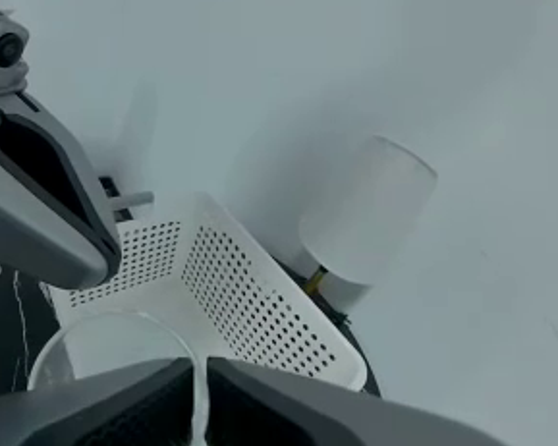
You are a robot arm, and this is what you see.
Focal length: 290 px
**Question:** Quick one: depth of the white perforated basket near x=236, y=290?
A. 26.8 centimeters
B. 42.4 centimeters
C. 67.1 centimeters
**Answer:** B.

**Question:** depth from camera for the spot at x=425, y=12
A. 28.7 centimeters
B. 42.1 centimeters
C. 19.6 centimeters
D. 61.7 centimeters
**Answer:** B.

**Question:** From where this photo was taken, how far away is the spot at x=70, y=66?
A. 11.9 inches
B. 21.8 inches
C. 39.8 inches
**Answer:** C.

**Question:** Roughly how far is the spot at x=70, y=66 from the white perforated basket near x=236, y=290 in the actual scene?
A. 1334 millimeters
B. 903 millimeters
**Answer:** A.

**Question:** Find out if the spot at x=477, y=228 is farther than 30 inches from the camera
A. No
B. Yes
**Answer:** A.

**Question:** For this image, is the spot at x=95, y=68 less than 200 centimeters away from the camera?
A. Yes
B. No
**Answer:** A.

